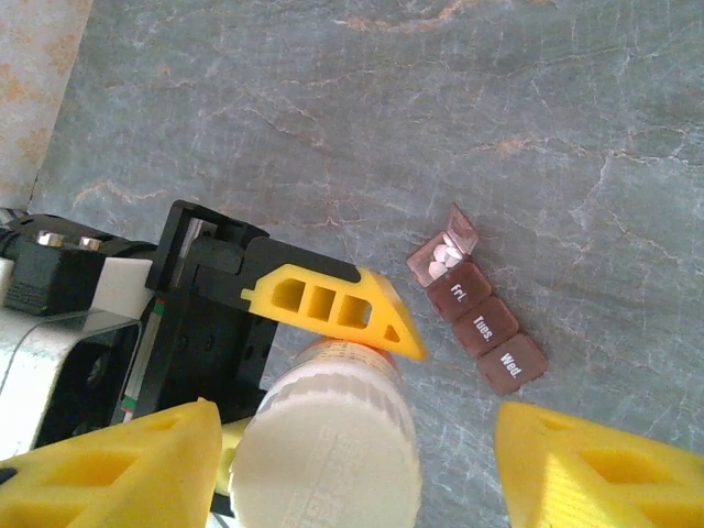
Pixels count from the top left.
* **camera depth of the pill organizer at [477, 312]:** 284 millimetres
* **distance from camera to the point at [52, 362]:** 88 millimetres
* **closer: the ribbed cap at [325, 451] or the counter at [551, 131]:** the ribbed cap
